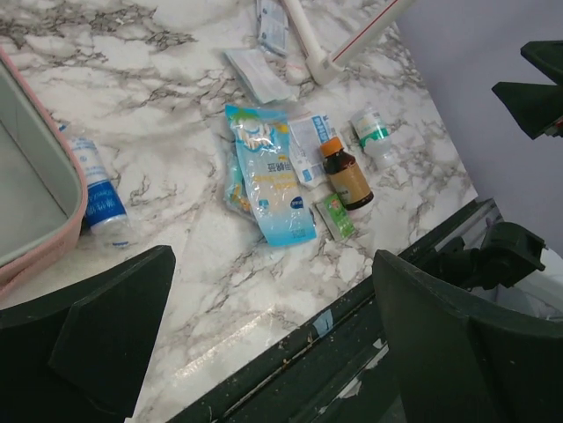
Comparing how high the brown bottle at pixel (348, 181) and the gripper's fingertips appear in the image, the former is higher.
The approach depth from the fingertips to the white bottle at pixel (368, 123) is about 37.6 centimeters.
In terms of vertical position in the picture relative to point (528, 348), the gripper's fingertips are further up.
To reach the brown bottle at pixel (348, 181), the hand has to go right.
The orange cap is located 33.9 centimeters from the end effector's fingertips.
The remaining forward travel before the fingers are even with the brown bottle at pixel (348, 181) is 25.1 centimeters.
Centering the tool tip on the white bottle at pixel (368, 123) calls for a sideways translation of 13.9 centimeters right.
